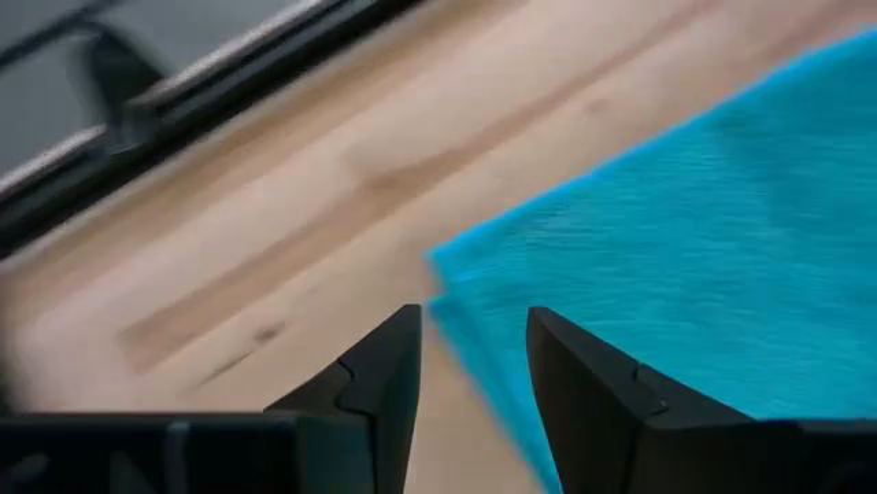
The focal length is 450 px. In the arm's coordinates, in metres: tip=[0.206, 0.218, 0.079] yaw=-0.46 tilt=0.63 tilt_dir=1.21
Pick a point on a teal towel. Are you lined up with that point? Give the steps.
Teal towel: at (699, 251)
Going straight down, the gripper lands at: (481, 351)
Error right in the image ≈ 0.100 m
Error up in the image ≈ 0.043 m
Image right, in the arm's axes = (cos(yaw), sin(yaw)) = (cos(-0.46), sin(-0.46)) = (0.896, -0.444)
Image up, in the arm's axes = (-sin(yaw), cos(yaw)) = (0.444, 0.896)
Move = error right × image right + error up × image up = 0.100 × (0.896, -0.444) + 0.043 × (0.444, 0.896) = (0.109, -0.006) m
Target = tip + move = (0.206, 0.218) + (0.109, -0.006) = (0.315, 0.212) m
Distance to move = √(0.109² + (-0.006)²) = 0.109 m
Lined up (within 0.02 m)? 0.109 ≥ 0.02, so no
